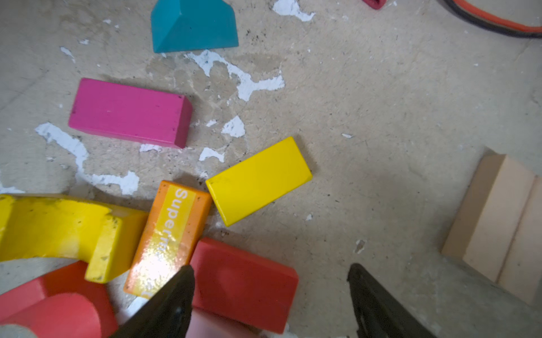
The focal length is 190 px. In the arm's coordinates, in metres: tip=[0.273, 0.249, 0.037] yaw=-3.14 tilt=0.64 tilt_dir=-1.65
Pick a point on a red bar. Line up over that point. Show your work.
Red bar: pixel (243, 278)
Going straight down, the gripper lands at: (266, 267)
Offset right in the picture ≈ -0.013 m
Offset up in the picture ≈ -0.005 m
Picture right, in the arm's axes = (cos(yaw), sin(yaw)) = (cos(-3.14), sin(-3.14)) = (-1.000, -0.002)
Picture up, in the arm's axes = (-sin(yaw), cos(yaw)) = (0.002, -1.000)
Move = offset right * picture right + offset up * picture up = -0.013 * (-1.000, -0.002) + (-0.005) * (0.002, -1.000) = (0.013, 0.005) m
New position = tip + move = (0.273, 0.249) + (0.013, 0.005) = (0.286, 0.254) m
Distance to move = sqrt(0.013^2 + 0.005^2) = 0.014 m
Already lined up (within 0.02 m)? 0.014 < 0.02, so yes
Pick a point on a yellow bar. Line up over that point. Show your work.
Yellow bar: pixel (260, 181)
Going straight down, the gripper lands at: (266, 267)
Offset right in the picture ≈ -0.004 m
Offset up in the picture ≈ 0.046 m
Picture right, in the arm's axes = (cos(yaw), sin(yaw)) = (cos(-3.14), sin(-3.14)) = (-1.000, -0.002)
Picture up, in the arm's axes = (-sin(yaw), cos(yaw)) = (0.002, -1.000)
Move = offset right * picture right + offset up * picture up = -0.004 * (-1.000, -0.002) + 0.046 * (0.002, -1.000) = (0.004, -0.046) m
New position = tip + move = (0.273, 0.249) + (0.004, -0.046) = (0.277, 0.203) m
Distance to move = sqrt(0.004^2 + (-0.046)^2) = 0.046 m
Already lined up (within 0.02 m)? 0.046 >= 0.02, so no
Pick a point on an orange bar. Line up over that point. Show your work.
Orange bar: pixel (170, 234)
Going straight down, the gripper lands at: (266, 267)
Offset right in the picture ≈ -0.053 m
Offset up in the picture ≈ 0.018 m
Picture right, in the arm's axes = (cos(yaw), sin(yaw)) = (cos(-3.14), sin(-3.14)) = (-1.000, -0.002)
Picture up, in the arm's axes = (-sin(yaw), cos(yaw)) = (0.002, -1.000)
Move = offset right * picture right + offset up * picture up = -0.053 * (-1.000, -0.002) + 0.018 * (0.002, -1.000) = (0.053, -0.018) m
New position = tip + move = (0.273, 0.249) + (0.053, -0.018) = (0.326, 0.231) m
Distance to move = sqrt(0.053^2 + (-0.018)^2) = 0.056 m
Already lined up (within 0.02 m)? 0.056 >= 0.02, so no
